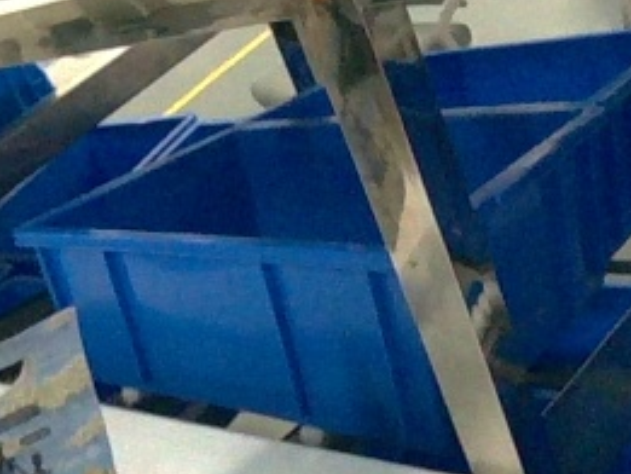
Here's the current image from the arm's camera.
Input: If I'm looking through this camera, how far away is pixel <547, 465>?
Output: Approximately 609 millimetres
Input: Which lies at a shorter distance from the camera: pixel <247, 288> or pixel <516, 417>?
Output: Pixel <516, 417>
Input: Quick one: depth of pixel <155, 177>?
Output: Approximately 1059 millimetres
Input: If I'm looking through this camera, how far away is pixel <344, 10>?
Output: Approximately 453 millimetres
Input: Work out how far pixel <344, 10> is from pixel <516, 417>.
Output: Approximately 266 millimetres
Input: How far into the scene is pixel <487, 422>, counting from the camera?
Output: Approximately 578 millimetres
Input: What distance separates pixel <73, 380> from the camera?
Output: Approximately 522 millimetres
